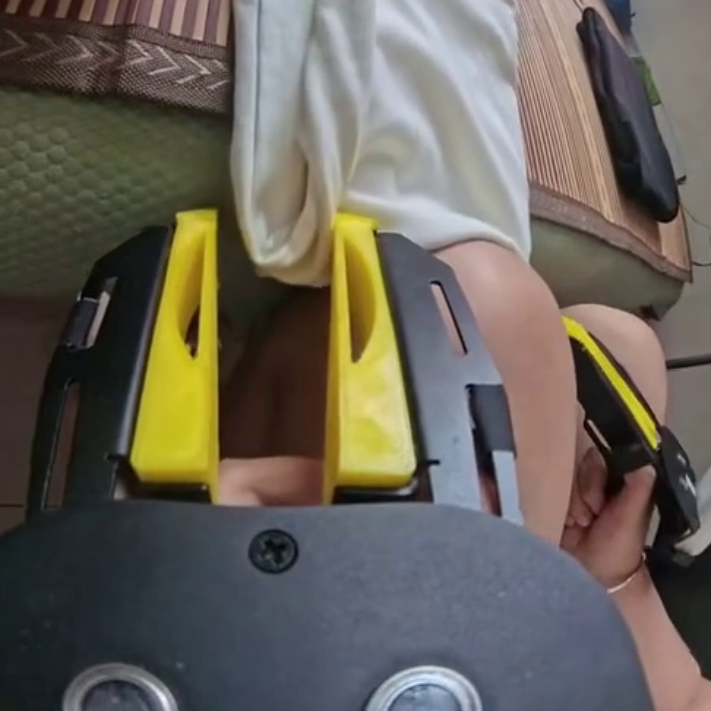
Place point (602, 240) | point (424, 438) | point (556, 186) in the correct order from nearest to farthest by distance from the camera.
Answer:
point (424, 438), point (556, 186), point (602, 240)

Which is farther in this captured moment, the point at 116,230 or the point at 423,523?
the point at 116,230

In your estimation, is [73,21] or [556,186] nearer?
[73,21]

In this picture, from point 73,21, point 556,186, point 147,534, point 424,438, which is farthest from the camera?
point 556,186

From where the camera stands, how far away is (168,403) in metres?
0.071

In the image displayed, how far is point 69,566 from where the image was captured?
4.7 cm

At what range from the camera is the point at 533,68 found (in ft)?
1.202

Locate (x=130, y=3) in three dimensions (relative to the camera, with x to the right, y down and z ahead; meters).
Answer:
(-0.090, -0.142, 0.109)

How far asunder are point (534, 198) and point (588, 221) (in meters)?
0.143

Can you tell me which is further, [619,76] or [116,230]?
[619,76]

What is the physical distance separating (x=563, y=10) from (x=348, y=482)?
87.3 centimetres

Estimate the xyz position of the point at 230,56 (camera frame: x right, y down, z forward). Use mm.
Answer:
(-51, -127, 138)

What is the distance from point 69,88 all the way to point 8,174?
4.2 cm

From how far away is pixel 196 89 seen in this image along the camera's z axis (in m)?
0.131

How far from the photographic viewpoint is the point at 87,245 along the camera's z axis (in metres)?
0.143

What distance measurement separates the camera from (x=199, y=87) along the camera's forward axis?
0.132 meters

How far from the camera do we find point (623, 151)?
0.491 meters

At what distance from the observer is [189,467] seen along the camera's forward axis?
6.6cm

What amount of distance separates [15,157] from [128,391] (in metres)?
0.120

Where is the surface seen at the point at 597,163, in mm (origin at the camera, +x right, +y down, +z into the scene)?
(343, -233, 476)

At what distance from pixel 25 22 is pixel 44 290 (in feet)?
0.390

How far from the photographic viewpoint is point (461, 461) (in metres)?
0.075
